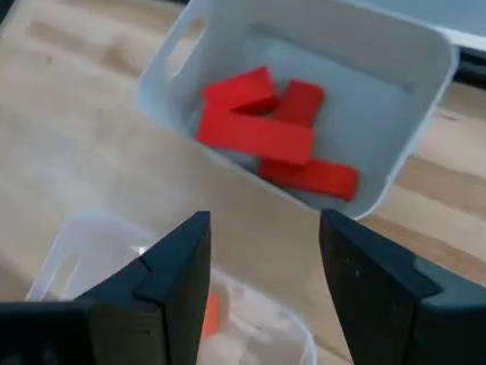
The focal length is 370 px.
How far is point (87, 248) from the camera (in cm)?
35.7
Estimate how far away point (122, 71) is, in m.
0.41
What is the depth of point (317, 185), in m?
0.29
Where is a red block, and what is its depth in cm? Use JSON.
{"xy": [269, 138], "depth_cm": 29.0}
